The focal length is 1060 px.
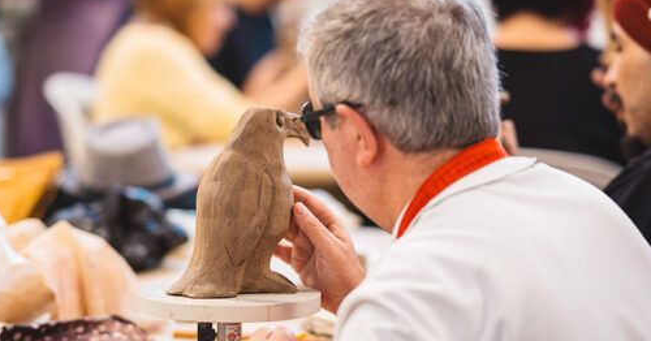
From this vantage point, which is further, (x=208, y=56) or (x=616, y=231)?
(x=208, y=56)

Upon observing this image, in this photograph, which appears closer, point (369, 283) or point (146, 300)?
point (369, 283)

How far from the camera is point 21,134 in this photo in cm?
597

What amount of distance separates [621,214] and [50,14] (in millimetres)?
4950

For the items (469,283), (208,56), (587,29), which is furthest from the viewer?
(208,56)

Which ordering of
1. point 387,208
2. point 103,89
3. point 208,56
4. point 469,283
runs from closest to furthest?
point 469,283 → point 387,208 → point 103,89 → point 208,56

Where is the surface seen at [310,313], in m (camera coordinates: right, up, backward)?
(-0.02, -0.21, -1.54)

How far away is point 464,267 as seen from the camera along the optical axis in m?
1.21

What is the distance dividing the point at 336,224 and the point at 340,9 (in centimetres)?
48

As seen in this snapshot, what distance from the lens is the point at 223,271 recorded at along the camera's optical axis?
155cm

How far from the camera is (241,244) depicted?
1.56 m

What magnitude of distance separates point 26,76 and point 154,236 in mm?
3679

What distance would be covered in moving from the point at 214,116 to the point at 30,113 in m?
2.10

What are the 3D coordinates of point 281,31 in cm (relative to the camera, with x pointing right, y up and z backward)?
(-24, 76, -583)

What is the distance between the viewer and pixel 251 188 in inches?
61.0

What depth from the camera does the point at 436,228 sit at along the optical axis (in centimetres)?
127

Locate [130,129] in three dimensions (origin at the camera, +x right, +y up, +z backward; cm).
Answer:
(-57, 12, -313)

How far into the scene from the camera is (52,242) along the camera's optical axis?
207 centimetres

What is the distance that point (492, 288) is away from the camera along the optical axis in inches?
47.3

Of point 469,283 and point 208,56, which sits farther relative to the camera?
point 208,56

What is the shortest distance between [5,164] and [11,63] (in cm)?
330

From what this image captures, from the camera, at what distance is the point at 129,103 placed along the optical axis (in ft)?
13.8

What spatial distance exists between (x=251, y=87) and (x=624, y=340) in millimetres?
4141
